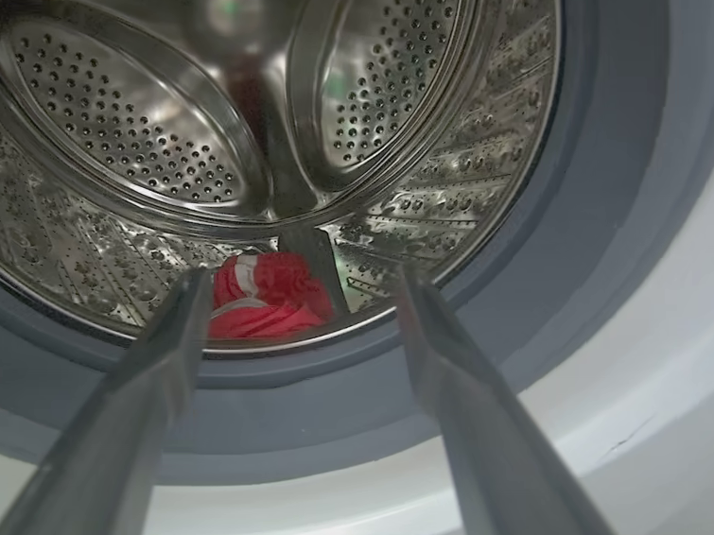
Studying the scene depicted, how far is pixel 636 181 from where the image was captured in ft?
0.59

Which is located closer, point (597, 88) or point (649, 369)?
point (597, 88)

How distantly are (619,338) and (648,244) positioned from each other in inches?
2.60

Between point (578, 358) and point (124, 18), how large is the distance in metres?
0.48

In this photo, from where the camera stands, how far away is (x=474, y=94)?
51.6cm

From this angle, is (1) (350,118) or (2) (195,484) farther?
(1) (350,118)

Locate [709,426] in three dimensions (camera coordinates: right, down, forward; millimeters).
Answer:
(202, 92, 283)

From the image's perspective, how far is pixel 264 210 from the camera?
1.969 ft

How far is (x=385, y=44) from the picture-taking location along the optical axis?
51.6cm

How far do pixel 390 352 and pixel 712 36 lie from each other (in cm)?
21.1

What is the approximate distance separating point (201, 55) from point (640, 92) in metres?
0.42

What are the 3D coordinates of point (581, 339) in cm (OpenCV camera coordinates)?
(10.6, 3.5, 23.4)

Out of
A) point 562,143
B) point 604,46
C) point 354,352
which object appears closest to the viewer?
point 604,46

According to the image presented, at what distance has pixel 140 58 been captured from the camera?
0.45m

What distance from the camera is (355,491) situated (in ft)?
0.98

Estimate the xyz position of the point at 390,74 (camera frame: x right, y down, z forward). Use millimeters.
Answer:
(37, -225, 539)

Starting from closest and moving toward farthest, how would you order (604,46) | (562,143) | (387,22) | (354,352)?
1. (604,46)
2. (562,143)
3. (354,352)
4. (387,22)

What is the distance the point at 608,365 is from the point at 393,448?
4.80 inches

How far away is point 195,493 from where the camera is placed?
266mm

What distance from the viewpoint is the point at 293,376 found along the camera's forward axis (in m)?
0.30

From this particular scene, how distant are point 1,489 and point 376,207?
452 mm

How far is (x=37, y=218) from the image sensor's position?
424mm

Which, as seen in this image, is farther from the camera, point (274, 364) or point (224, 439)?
point (274, 364)
